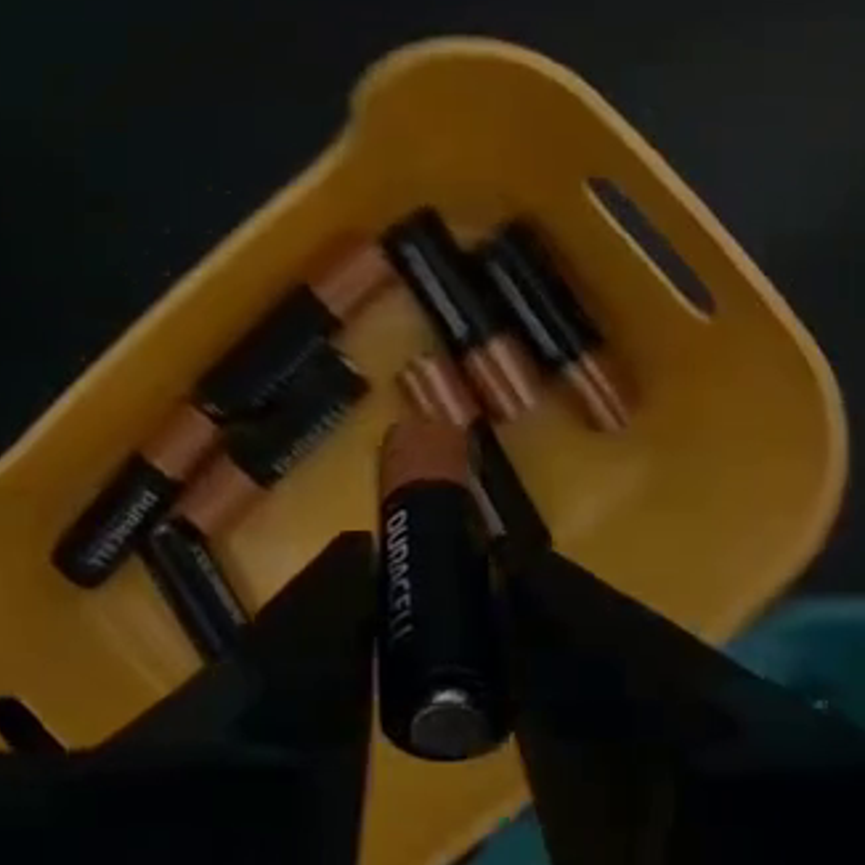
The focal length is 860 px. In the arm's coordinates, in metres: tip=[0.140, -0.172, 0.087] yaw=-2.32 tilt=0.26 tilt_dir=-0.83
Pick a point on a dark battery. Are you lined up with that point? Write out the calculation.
Dark battery: pixel (436, 611)
Going straight down, the gripper lands at: (424, 571)
Error right in the picture ≈ -0.001 m
Error up in the picture ≈ 0.001 m
Picture right, in the arm's axes = (cos(yaw), sin(yaw)) = (cos(-2.32), sin(-2.32)) = (-0.681, -0.732)
Picture up, in the arm's axes = (-sin(yaw), cos(yaw)) = (0.732, -0.681)
Move = error right × picture right + error up × picture up = -0.001 × (-0.681, -0.732) + 0.001 × (0.732, -0.681) = (0.001, 0.000) m
Target = tip + move = (0.140, -0.172) + (0.001, 0.000) = (0.141, -0.172) m
Distance to move = √(0.001² + 0.000²) = 0.001 m
Lined up (within 0.02 m)? 0.001 < 0.02, so yes
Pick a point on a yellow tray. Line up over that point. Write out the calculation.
Yellow tray: pixel (699, 492)
Going straight down, the gripper lands at: (424, 571)
Error right in the picture ≈ 0.062 m
Error up in the picture ≈ -0.001 m
Picture right, in the arm's axes = (cos(yaw), sin(yaw)) = (cos(-2.32), sin(-2.32)) = (-0.681, -0.732)
Picture up, in the arm's axes = (-sin(yaw), cos(yaw)) = (0.732, -0.681)
Move = error right × picture right + error up × picture up = 0.062 × (-0.681, -0.732) + (-0.001) × (0.732, -0.681) = (-0.043, -0.045) m
Target = tip + move = (0.140, -0.172) + (-0.043, -0.045) = (0.097, -0.217) m
Distance to move = √((-0.043)² + (-0.045)²) = 0.062 m
Lined up before the move (within 0.02 m)? 0.062 ≥ 0.02, so no
